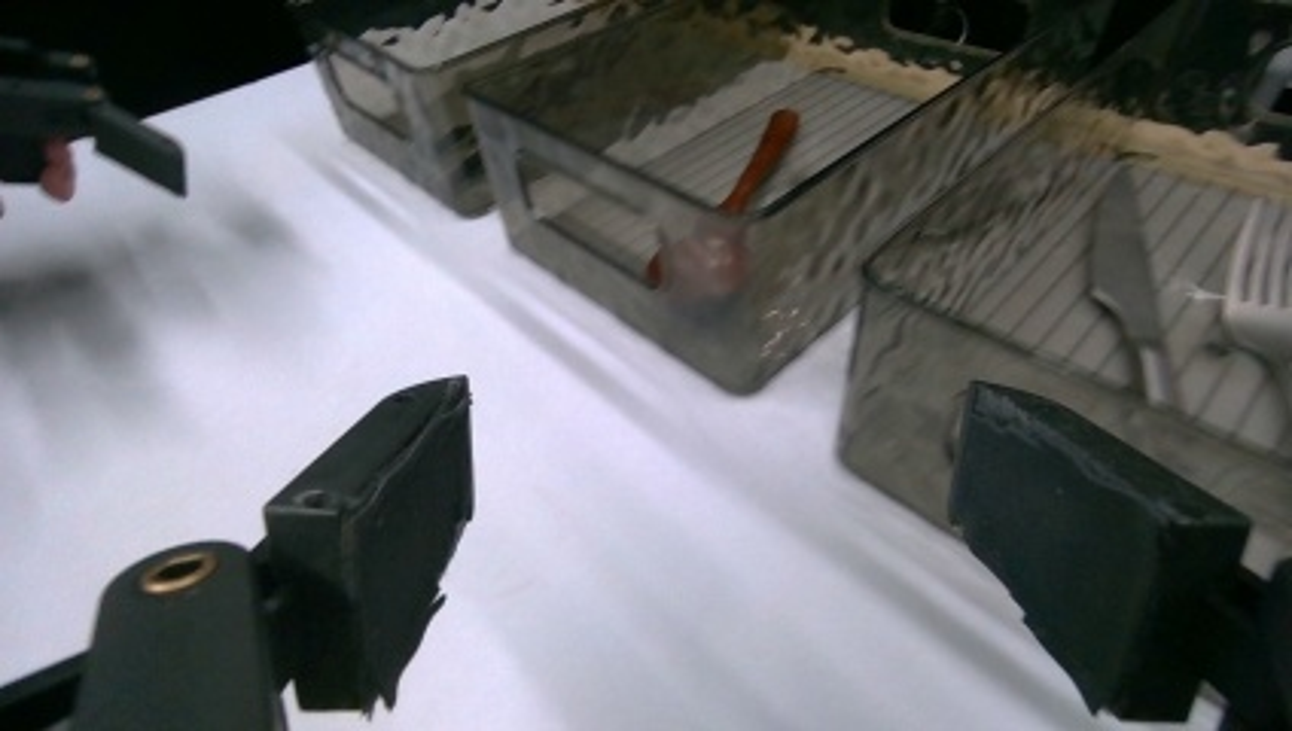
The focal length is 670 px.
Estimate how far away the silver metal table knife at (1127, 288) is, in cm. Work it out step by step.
Real size ≈ 2.4 cm
Edge pixels: (1095, 296), (1152, 283)
Size in pixels = √((1152 - 1095)² + (296 - 283)²) = 58 px
Depth = focal length × real size / size in pixels = 670 × 2.4 / 58 = 27.7 cm
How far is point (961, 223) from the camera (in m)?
0.203
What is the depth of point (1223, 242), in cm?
27.2
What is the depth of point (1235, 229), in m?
0.277
